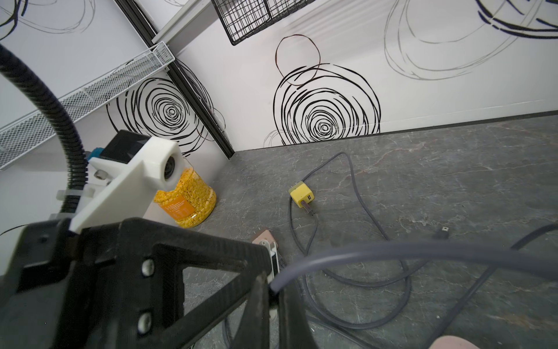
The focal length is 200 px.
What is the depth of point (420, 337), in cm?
21.9
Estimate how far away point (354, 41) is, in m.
0.419
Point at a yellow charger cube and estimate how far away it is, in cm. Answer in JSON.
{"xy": [301, 193], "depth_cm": 42.8}
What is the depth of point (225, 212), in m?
0.549
